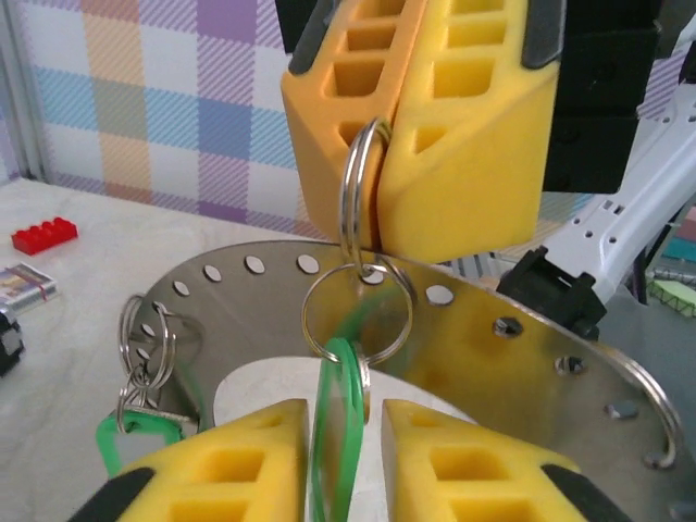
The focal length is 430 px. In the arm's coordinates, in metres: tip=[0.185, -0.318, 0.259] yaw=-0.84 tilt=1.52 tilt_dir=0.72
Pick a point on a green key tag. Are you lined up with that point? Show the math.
Green key tag: at (150, 432)
Spot straight below the gripper: (345, 424)
Error right in the picture ~ -0.050 m
Error up in the picture ~ 0.016 m
Picture right, in the arm's axes = (cos(yaw), sin(yaw)) = (cos(-0.84), sin(-0.84)) = (0.667, -0.745)
Picture up, in the arm's axes = (-sin(yaw), cos(yaw)) = (0.745, 0.667)
Move = error right * picture right + error up * picture up = -0.050 * (0.667, -0.745) + 0.016 * (0.745, 0.667) = (-0.021, 0.048) m
Target = tip + move = (0.185, -0.318) + (-0.021, 0.048) = (0.164, -0.270) m
Length of the move = sqrt((-0.021)**2 + 0.048**2) = 0.052 m
Lined up (within 0.02 m)? 0.052 >= 0.02, so no
